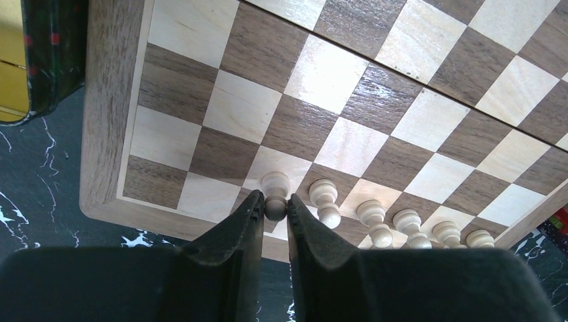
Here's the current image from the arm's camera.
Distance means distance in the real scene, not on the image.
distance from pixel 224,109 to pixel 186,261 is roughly 11 cm
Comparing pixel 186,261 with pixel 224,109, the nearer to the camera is pixel 186,261.
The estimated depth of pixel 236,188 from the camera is 17 cm.
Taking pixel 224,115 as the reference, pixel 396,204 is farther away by 4 cm.
